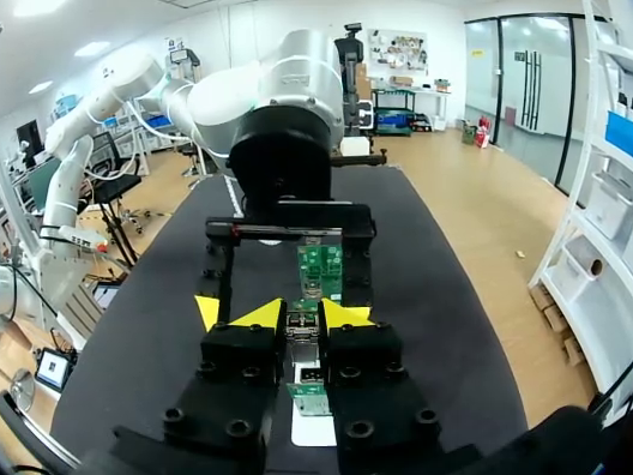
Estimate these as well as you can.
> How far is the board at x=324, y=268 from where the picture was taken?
Approximately 0.29 m
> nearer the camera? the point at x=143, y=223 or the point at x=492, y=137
The point at x=143, y=223
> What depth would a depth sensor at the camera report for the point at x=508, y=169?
Approximately 2.43 m
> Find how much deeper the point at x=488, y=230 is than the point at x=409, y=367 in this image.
Approximately 1.31 m
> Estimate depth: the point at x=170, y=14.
Approximately 2.31 m
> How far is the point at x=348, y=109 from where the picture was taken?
Approximately 2.25 m
